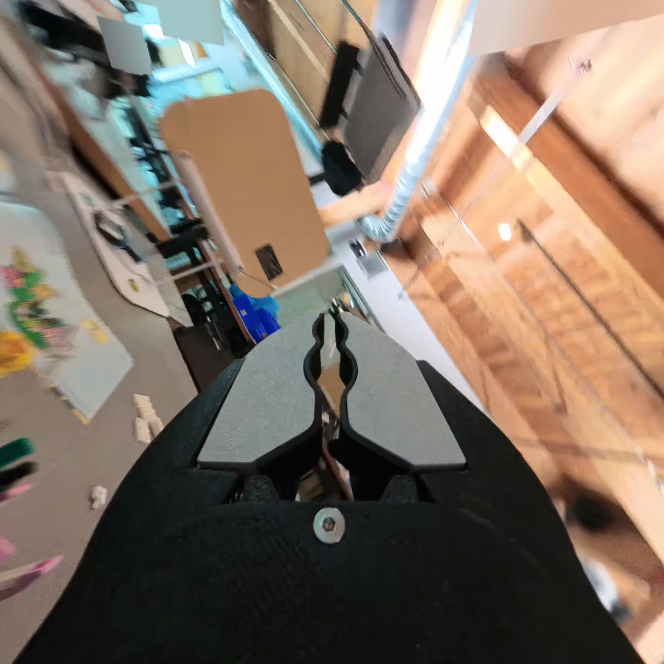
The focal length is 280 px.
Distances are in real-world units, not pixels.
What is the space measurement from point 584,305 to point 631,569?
2745mm

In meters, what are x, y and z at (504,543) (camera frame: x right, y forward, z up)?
(0.030, 0.048, -0.037)

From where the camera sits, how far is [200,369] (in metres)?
0.607

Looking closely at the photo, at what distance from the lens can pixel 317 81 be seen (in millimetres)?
4514

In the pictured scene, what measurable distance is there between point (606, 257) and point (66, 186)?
269.5 cm

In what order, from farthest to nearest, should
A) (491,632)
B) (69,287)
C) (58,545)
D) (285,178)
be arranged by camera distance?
1. (285,178)
2. (69,287)
3. (58,545)
4. (491,632)

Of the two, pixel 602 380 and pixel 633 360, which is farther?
pixel 602 380

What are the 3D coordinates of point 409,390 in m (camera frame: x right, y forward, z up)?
(0.023, 0.083, -0.018)

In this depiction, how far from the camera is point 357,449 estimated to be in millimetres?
70

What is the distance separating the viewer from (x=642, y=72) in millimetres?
1604

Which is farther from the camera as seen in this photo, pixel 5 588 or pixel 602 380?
pixel 602 380

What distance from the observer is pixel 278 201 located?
558 millimetres

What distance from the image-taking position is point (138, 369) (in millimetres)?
339

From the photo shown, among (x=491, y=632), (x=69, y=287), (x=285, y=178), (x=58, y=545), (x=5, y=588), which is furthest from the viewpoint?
(x=285, y=178)

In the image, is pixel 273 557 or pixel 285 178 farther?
pixel 285 178

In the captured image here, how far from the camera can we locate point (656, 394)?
91.74 inches

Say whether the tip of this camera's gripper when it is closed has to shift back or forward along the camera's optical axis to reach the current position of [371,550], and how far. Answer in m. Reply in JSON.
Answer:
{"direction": "back", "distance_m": 0.098}

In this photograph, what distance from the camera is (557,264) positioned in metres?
2.496

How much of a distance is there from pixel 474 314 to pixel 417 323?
2.609 feet

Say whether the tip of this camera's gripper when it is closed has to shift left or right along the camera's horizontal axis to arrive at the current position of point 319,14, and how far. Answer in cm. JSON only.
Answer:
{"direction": "left", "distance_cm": 17.3}

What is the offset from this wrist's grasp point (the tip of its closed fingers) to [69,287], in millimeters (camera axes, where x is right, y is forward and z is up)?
(-264, 136, 37)

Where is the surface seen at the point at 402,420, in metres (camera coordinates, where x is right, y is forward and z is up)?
(0.019, 0.074, -0.024)

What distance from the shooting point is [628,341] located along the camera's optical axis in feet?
7.619

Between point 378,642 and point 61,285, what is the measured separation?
1.193ft

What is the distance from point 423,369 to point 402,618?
0.063 metres

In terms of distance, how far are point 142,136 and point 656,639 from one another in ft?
18.853

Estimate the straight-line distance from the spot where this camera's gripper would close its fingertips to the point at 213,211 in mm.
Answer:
434
